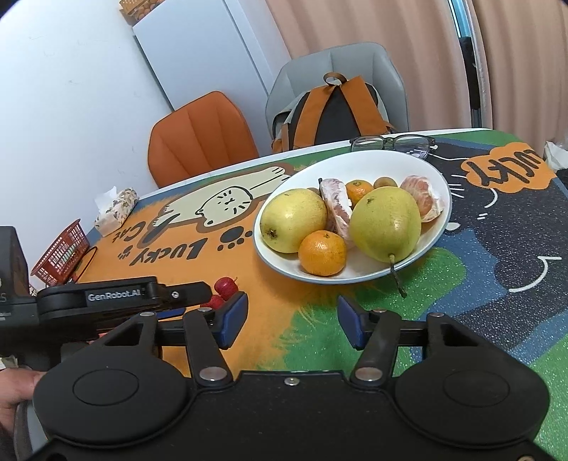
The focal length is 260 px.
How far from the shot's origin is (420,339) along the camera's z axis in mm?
83

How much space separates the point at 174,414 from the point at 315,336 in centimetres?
18.1

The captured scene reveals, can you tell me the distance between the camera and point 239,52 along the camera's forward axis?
35.12 inches

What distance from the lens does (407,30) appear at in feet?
3.196

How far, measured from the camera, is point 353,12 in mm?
988

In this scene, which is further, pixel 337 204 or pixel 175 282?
pixel 175 282

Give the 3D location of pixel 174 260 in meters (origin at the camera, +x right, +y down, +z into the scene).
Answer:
(-0.179, 0.041, 0.375)

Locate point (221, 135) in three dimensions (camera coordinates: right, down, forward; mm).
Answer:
(-299, -417, 1046)

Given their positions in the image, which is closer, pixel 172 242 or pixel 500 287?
pixel 500 287

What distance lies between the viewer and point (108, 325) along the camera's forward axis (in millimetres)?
135

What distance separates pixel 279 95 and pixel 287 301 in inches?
30.23

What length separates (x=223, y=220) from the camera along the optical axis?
405 mm

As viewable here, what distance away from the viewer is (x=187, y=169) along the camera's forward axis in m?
1.102

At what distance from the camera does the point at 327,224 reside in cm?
26.1

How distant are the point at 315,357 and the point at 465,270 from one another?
0.150 m

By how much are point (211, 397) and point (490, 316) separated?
0.674ft

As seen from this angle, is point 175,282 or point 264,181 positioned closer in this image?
point 175,282

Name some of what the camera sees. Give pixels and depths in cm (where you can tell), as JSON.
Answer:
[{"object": "tissue box", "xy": [115, 211], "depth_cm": 58.1}, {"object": "bowl", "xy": [438, 181], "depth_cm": 23.3}, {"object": "red basket", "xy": [62, 254]}, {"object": "orange chair", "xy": [201, 137], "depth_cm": 106.7}, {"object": "backpack", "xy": [336, 106], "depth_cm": 66.3}, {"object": "red fruits", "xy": [225, 286], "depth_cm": 26.3}]
